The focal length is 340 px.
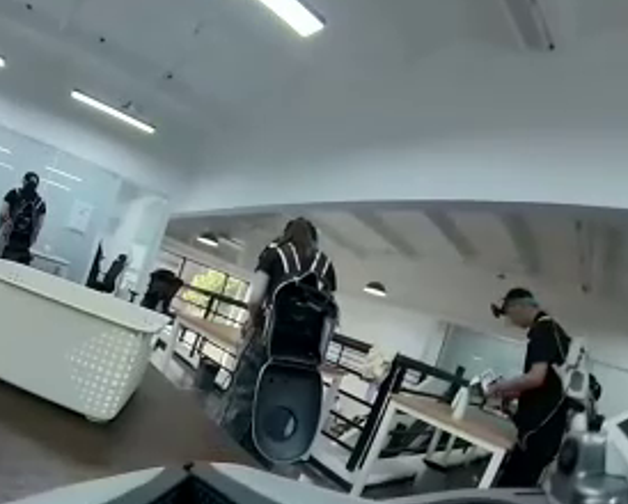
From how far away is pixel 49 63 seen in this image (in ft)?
12.739

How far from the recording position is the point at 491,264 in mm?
4381

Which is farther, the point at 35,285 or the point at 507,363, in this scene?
the point at 507,363

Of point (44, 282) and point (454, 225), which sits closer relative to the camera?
point (44, 282)

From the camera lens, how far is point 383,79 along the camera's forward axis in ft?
11.800

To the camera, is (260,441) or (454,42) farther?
(454,42)

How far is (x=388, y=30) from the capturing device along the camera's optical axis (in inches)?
122.12

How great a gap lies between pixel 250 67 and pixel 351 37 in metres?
1.316

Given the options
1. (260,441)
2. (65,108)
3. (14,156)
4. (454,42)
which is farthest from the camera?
(65,108)

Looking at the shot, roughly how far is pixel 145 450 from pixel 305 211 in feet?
12.235

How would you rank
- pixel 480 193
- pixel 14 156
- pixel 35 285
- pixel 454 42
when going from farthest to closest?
pixel 14 156 → pixel 454 42 → pixel 480 193 → pixel 35 285

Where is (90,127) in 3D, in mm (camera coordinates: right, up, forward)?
(-3247, 2051, 4463)

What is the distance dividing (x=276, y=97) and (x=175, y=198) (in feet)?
7.649

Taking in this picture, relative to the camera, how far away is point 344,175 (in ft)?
11.854

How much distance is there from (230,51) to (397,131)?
6.841 feet

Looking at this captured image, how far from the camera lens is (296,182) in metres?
4.029

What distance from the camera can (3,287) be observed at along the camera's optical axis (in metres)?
0.328

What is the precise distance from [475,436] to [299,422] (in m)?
1.074

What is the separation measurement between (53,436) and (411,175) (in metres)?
3.204

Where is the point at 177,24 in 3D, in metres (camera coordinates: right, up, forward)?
(-1.324, 2.611, 3.380)

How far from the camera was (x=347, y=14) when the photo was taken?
3018 mm

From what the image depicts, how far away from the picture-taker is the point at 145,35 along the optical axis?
3537 millimetres

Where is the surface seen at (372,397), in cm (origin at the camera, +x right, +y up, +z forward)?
(46.7, -104.1, 249.9)
